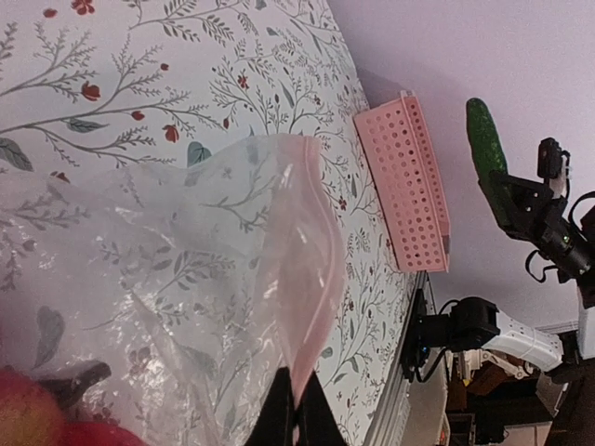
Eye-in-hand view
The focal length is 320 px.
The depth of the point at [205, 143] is 0.199m.
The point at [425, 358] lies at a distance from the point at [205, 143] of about 0.520m.
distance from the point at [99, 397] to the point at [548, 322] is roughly 0.945m
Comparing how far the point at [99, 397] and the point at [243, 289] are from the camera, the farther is the point at [243, 289].
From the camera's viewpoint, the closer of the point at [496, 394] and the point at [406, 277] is the point at [406, 277].
